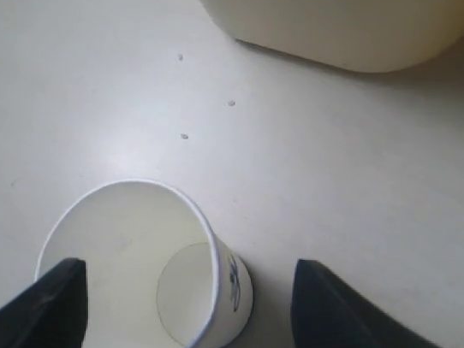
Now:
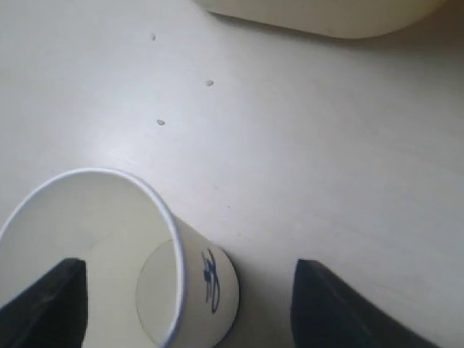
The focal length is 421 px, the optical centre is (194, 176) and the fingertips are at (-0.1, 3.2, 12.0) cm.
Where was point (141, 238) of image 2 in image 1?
[166, 243]
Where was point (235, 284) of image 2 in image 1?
[250, 288]
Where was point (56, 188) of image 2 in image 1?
[101, 195]
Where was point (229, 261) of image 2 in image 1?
[244, 267]
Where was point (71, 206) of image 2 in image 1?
[112, 211]
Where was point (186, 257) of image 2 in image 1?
[220, 261]
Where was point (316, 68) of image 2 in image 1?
[330, 97]
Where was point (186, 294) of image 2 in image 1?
[219, 293]
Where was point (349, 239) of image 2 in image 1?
[354, 253]
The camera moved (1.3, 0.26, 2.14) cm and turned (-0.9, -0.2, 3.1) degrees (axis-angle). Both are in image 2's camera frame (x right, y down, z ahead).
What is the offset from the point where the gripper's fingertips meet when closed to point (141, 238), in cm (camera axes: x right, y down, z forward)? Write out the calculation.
Match in image 1: (166, 243)
Lens distortion: small
Without the rotation = (166, 243) rotated by (0.9, 0.2, -3.1) degrees = (171, 238)
Disparity in x = 171 - 141 = 30 px
Pixels from centre = 171 - 194 = -23 px
Depth = (focal length * move right - pixels from centre * move ahead) / disparity = (421 * 1.3 - (-23) * 2.14) / 30 = (547.3 - (-49.22)) / 30 = 596.52 / 30 = 19.9 cm
Right of the camera = (x - centre x) * depth / focal length = (141 - 194) * 19.9 / 421 = -2.5 cm
Down from the camera = (y - centre y) * depth / focal length = (238 - 176) * 19.9 / 421 = 2.9 cm
From the fingertips = (right, down, depth) - fingertips = (-2.5, 2.9, 19.9) - (-0.1, 3.2, 12.0) = (-2.4, -0.3, 7.9) cm
Between the fingers? no
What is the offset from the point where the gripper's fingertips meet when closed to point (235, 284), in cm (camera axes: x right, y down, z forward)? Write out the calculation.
Match in image 1: (250, 288)
Lens distortion: small
Without the rotation = (250, 288) rotated by (0.9, 0.2, -3.1) degrees = (257, 278)
Disparity in x = 257 - 235 = 22 px
Pixels from centre = 257 - 194 = 63 px
Depth = (focal length * move right - pixels from centre * move ahead) / disparity = (421 * 1.3 - 63 * 2.14) / 22 = (547.3 - 134.82) / 22 = 412.48 / 22 = 18.7 cm
Right of the camera = (x - centre x) * depth / focal length = (235 - 194) * 18.7 / 421 = 1.8 cm
Down from the camera = (y - centre y) * depth / focal length = (284 - 176) * 18.7 / 421 = 4.8 cm
From the fingertips = (right, down, depth) - fingertips = (1.8, 4.8, 18.7) - (-0.1, 3.2, 12.0) = (1.9, 1.6, 6.7) cm
Between the fingers? no
